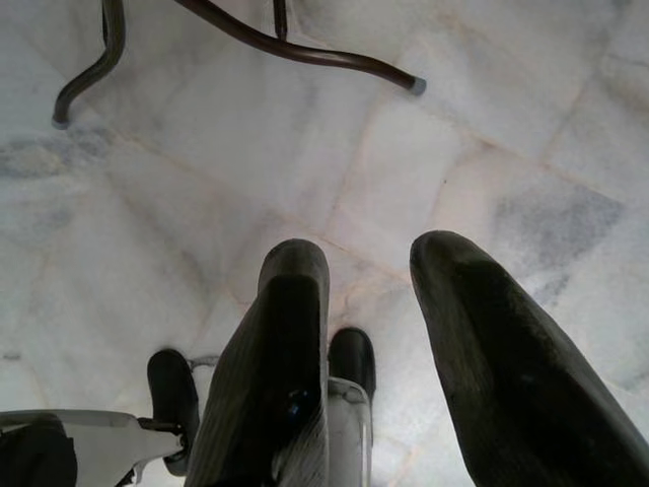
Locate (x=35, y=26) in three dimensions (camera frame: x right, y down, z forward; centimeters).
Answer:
(-57.3, -42.6, 80.1)

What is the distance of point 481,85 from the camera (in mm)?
655

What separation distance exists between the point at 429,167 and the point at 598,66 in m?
0.31

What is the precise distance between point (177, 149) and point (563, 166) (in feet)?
2.08

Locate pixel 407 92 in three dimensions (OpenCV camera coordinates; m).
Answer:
(0.134, -0.244, 0.666)

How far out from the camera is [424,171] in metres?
0.65

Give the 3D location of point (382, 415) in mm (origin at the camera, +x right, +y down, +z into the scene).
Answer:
(89, 269, 633)

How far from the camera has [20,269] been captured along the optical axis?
2.383ft

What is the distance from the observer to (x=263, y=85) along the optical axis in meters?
0.69

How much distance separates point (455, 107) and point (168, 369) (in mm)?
628

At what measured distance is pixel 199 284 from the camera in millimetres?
681

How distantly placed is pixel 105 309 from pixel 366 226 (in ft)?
1.53

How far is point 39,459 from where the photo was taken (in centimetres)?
34.5

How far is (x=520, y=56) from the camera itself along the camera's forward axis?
65.2 cm

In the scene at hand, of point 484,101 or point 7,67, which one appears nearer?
point 484,101

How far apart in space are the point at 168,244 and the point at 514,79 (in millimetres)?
630

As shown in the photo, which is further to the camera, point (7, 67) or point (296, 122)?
point (7, 67)

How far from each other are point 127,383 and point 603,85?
35.90 inches

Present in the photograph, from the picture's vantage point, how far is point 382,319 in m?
0.64

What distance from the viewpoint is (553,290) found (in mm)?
624
